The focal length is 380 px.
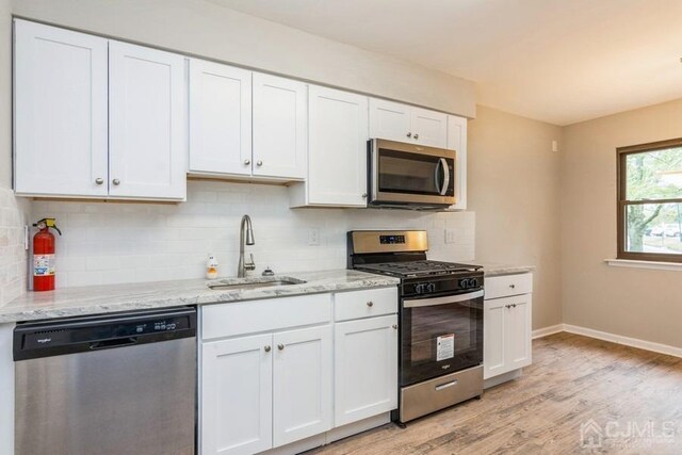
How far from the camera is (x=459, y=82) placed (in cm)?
310

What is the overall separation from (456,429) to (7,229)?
2565 mm

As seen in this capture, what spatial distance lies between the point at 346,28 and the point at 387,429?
97.3 inches

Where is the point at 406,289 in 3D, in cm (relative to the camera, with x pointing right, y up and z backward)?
(40, -38, -234)

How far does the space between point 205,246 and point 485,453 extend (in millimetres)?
2006

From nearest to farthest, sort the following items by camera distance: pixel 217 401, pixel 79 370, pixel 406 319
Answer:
pixel 79 370
pixel 217 401
pixel 406 319

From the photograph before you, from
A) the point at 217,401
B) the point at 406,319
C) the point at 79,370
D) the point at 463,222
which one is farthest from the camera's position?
the point at 463,222

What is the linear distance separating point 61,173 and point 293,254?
1.39 metres

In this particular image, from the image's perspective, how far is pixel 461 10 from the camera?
6.98ft

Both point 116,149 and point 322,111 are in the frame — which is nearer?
point 116,149

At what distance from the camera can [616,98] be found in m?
3.57

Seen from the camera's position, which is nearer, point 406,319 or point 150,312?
point 150,312

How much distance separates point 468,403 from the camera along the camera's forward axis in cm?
269

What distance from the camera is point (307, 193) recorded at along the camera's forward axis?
240 cm

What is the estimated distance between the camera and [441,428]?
2346 mm

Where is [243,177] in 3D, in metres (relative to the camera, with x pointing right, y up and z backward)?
(-0.58, 0.30, -2.25)

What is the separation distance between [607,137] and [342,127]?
3.28 meters

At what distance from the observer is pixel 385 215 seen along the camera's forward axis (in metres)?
3.10

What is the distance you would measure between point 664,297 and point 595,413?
1.94 metres

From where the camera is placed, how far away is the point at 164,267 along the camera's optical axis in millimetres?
2246

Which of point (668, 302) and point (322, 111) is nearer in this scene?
point (322, 111)

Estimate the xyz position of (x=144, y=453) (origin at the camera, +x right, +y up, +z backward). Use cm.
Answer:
(-85, -97, -164)

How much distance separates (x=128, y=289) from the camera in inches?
75.4
